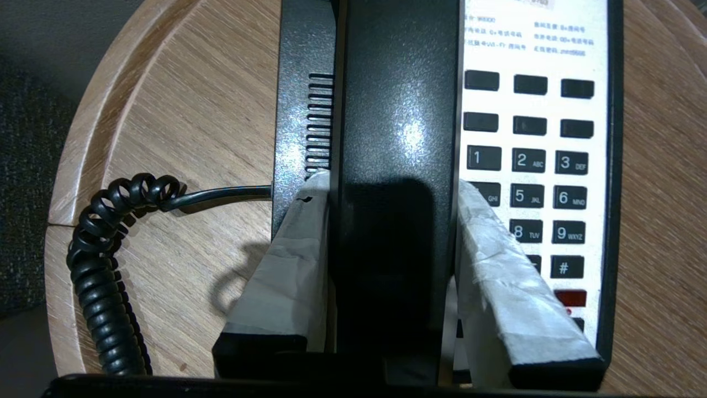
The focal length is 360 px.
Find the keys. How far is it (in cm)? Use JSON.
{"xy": [530, 161], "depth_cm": 15.2}
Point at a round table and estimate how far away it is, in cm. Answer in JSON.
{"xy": [183, 99], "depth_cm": 18.4}
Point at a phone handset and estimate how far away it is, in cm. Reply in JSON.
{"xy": [397, 138], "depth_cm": 11.1}
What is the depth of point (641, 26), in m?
0.233
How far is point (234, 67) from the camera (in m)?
0.190
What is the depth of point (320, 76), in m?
0.139
